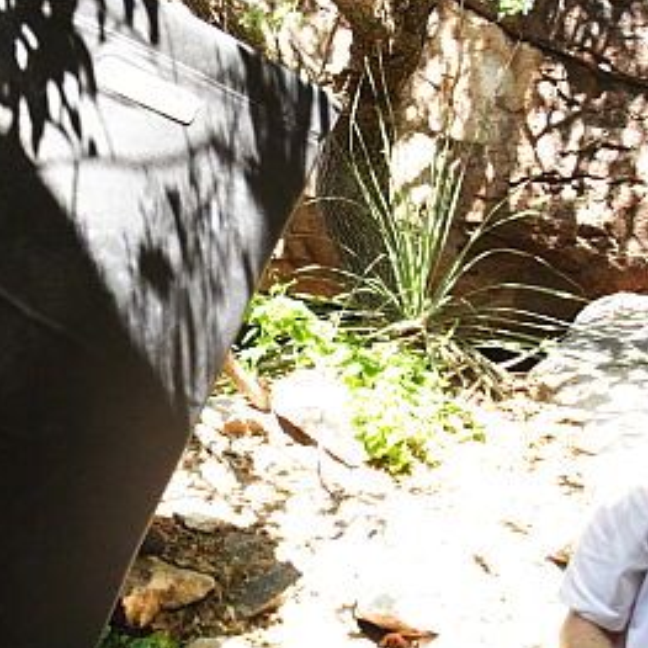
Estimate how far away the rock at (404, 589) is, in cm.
370.1
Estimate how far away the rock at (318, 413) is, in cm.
456.6
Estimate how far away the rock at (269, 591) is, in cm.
380.9
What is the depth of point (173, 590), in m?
3.68
